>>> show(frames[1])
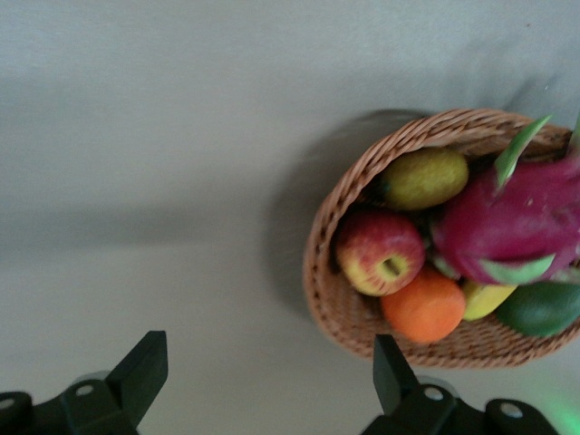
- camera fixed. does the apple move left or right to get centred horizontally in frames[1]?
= left
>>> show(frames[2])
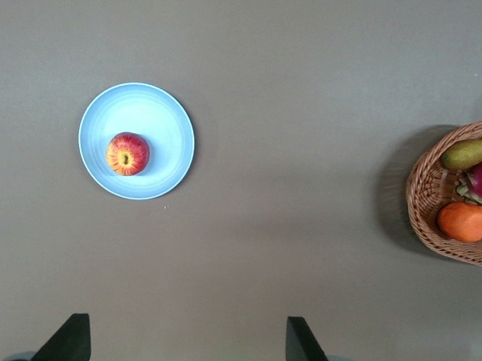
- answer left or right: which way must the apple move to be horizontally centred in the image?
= right
